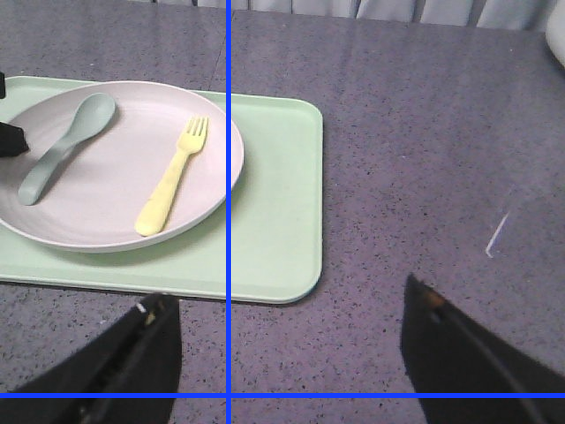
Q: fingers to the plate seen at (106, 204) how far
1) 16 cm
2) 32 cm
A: 2)
